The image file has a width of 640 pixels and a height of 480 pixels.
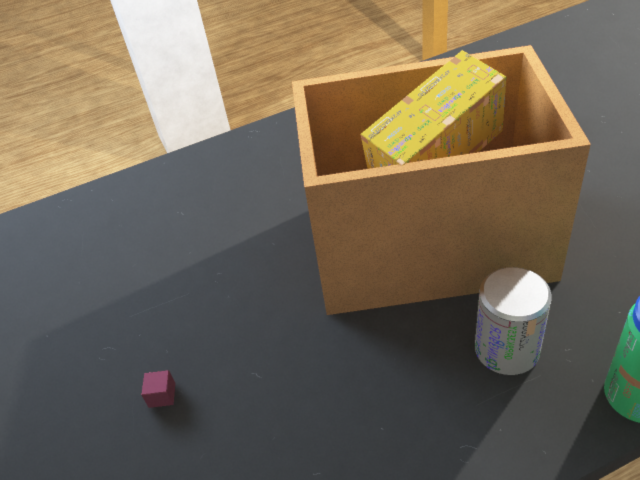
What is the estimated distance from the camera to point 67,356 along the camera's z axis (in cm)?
86.9

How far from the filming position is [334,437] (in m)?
0.750

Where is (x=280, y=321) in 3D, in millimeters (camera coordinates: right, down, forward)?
(-50, 104, 869)

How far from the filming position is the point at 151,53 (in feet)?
7.295

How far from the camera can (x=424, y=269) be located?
82.2cm

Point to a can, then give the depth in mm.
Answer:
[511,320], 702 mm

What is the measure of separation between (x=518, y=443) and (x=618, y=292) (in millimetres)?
249

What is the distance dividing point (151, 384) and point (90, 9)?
127.14 inches

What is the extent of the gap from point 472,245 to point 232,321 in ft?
1.044

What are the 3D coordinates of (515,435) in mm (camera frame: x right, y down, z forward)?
(209, 209, 728)

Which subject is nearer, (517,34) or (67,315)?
(67,315)

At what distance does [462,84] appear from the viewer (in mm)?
755

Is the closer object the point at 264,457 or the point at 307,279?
the point at 264,457

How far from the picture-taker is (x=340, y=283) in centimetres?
82.6

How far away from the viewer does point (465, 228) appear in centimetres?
77.7

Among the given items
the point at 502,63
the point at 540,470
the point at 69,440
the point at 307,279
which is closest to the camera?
the point at 540,470

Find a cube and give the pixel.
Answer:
(158, 389)

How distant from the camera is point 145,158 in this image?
2.608 metres

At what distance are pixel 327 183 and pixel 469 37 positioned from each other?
8.069ft
